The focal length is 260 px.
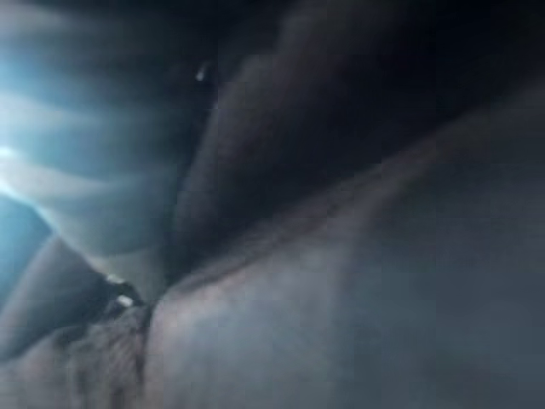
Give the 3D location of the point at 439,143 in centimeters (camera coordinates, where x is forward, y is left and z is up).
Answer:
(8.1, -5.5, 2.2)

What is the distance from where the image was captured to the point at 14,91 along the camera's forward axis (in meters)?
0.070

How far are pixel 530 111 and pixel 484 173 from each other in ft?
0.078

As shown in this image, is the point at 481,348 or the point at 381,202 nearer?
the point at 481,348

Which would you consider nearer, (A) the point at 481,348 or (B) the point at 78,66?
(A) the point at 481,348

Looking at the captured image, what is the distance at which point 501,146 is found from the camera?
2.69 inches

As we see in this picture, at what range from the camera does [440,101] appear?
0.223ft

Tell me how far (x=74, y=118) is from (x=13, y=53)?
0.076ft

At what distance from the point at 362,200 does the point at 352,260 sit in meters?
0.021

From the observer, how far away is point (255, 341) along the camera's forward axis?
0.249 ft

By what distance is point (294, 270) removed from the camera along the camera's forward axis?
0.270 feet

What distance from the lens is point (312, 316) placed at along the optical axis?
7.1 centimetres

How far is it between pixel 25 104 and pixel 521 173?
0.135m

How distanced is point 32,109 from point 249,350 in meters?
0.097

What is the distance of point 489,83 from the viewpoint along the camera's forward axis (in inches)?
2.39

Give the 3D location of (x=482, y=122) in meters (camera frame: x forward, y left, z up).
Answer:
(0.077, -0.066, 0.028)

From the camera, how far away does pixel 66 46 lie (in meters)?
0.063

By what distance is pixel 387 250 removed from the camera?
7.1 cm

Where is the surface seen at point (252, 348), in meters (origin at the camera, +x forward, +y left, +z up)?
(0.075, 0.004, -0.039)

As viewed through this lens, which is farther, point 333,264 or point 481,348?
point 333,264
